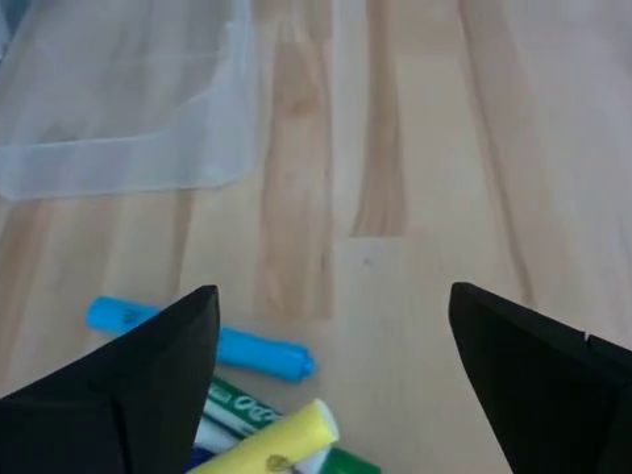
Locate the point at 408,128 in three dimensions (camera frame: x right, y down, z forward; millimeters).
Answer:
(60, -70, 279)

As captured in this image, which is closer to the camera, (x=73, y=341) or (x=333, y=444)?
(x=333, y=444)

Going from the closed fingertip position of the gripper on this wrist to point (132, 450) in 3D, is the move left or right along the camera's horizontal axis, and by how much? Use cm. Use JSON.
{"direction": "left", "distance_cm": 3.4}

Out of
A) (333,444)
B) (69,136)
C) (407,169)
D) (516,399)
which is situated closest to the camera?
(516,399)

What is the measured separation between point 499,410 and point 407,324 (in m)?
0.13

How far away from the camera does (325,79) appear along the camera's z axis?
1.000 feet

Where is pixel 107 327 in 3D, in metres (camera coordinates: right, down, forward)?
(-0.108, 0.047, 0.219)

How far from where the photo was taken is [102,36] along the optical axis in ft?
1.15

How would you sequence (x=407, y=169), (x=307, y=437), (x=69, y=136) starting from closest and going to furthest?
(x=307, y=437), (x=407, y=169), (x=69, y=136)

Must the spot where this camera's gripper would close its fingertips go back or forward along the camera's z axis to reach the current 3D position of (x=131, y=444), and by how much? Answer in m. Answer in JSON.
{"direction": "back", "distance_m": 0.048}

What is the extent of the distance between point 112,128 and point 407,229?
0.22m

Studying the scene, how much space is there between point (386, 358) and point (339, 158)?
126mm

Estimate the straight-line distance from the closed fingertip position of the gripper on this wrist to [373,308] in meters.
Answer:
0.12

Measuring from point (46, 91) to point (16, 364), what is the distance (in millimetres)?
210

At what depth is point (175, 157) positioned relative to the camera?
0.24 m

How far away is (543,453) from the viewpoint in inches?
2.97

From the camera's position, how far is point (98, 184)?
0.860 ft

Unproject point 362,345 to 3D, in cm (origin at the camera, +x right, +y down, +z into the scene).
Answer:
(2.4, 5.5, 21.8)

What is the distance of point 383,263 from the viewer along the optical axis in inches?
9.34

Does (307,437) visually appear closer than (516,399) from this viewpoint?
No

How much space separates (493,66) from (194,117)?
0.21m

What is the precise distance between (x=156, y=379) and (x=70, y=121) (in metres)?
0.30

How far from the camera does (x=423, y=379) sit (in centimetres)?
20.8

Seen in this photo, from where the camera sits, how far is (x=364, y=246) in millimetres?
243

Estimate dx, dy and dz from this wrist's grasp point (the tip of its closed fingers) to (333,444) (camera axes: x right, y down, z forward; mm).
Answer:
(0, 78, 88)

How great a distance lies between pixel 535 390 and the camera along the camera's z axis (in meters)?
0.08
